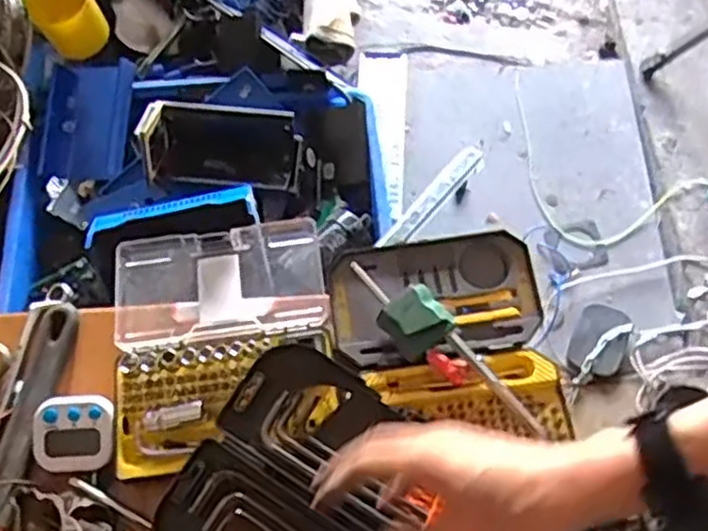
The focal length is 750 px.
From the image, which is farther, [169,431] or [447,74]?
[447,74]

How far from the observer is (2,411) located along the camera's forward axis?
2.186 ft

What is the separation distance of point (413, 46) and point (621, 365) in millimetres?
920

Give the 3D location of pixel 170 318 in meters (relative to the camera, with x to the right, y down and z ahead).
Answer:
(-0.169, 0.049, 0.697)

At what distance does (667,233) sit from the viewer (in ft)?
5.04

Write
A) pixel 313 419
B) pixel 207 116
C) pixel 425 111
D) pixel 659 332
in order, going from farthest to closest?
1. pixel 425 111
2. pixel 659 332
3. pixel 207 116
4. pixel 313 419

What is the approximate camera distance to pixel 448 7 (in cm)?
193.0

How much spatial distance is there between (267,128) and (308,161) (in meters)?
0.10

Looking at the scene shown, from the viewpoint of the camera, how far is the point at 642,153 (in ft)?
5.34

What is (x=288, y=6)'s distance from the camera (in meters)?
1.49

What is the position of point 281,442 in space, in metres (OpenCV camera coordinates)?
(-0.059, 0.143, 0.606)

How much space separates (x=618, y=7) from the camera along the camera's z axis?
181.4cm

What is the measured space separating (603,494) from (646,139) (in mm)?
1392

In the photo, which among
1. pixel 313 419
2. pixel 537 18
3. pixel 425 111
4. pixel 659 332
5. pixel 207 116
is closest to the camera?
pixel 313 419

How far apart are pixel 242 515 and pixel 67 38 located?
3.375ft

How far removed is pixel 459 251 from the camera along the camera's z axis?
69.6cm

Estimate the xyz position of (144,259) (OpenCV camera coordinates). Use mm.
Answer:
(-203, -6, 728)

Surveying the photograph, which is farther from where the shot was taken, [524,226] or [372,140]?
[524,226]

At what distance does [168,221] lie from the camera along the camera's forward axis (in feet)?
3.48

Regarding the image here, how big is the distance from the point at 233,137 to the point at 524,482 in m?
0.89

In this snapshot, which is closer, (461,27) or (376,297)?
(376,297)

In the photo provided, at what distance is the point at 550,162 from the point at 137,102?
2.838 ft

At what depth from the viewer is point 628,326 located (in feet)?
4.65
